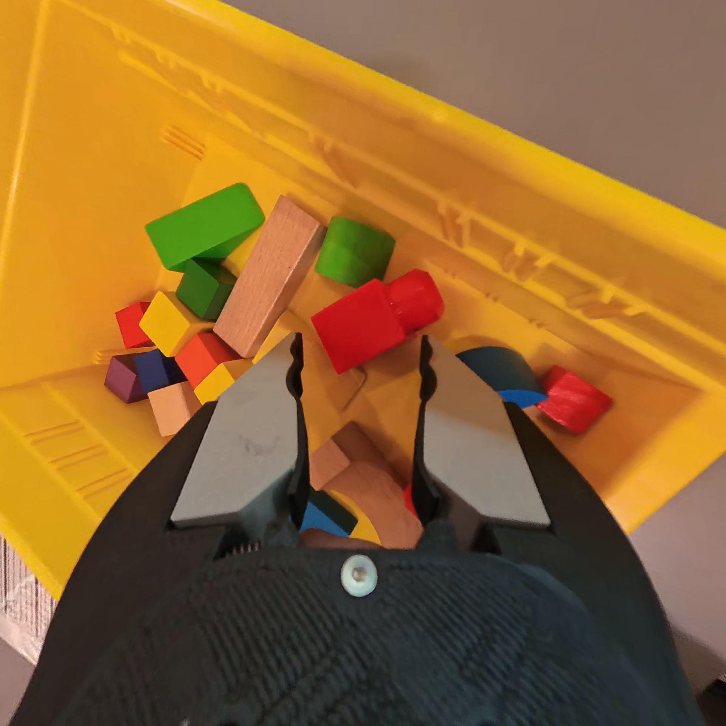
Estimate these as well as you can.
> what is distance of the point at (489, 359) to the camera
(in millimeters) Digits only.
131
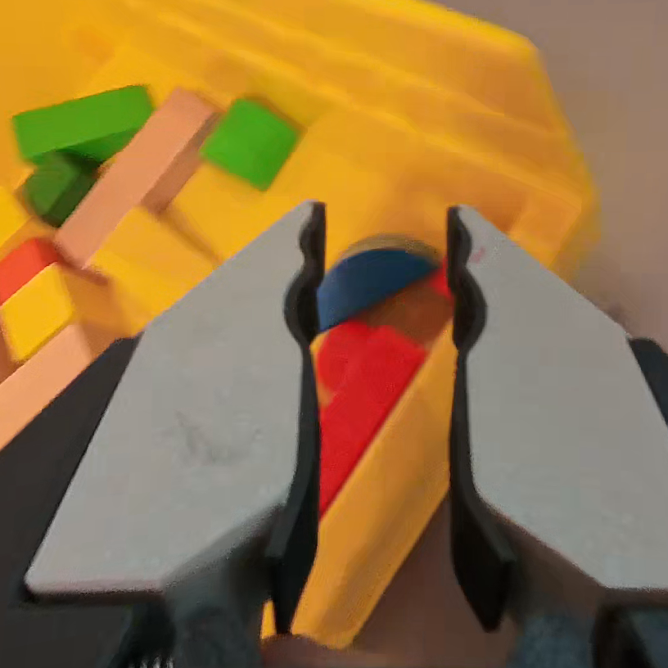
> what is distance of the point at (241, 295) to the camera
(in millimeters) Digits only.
104
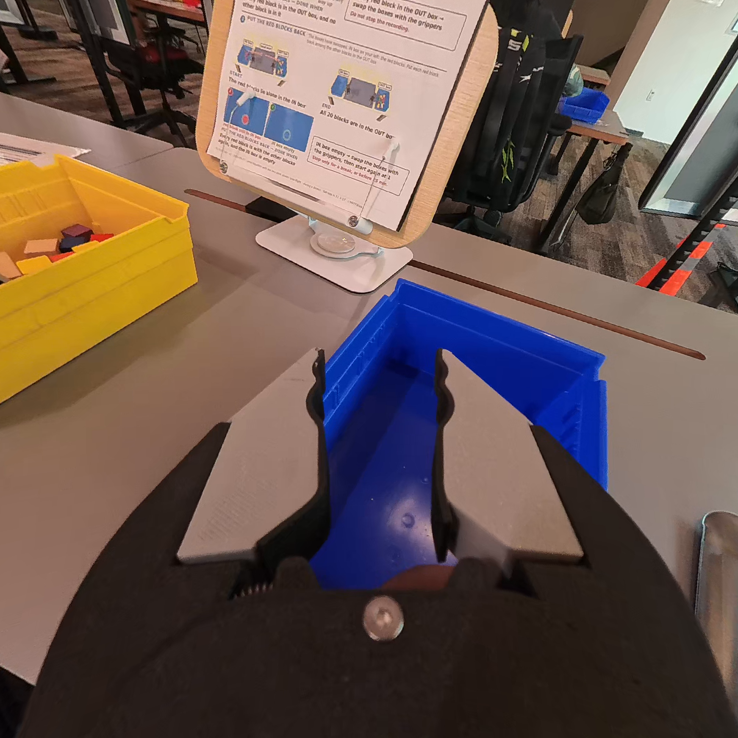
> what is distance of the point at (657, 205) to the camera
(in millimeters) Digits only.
643
